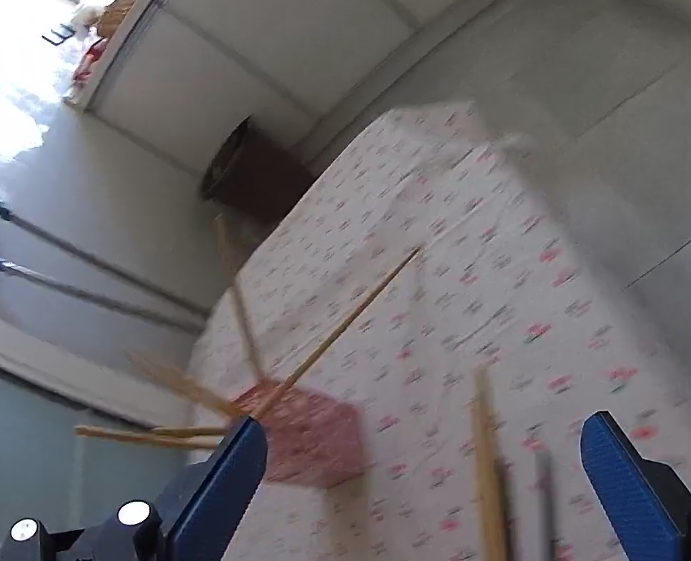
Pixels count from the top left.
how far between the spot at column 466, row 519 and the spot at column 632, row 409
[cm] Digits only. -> 13.9
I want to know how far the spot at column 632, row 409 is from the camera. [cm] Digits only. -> 21.4
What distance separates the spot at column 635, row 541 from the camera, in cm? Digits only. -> 6.3
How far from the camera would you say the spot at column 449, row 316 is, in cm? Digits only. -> 36.2
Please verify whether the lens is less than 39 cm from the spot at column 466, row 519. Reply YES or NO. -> YES
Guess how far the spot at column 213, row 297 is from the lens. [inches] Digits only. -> 44.4
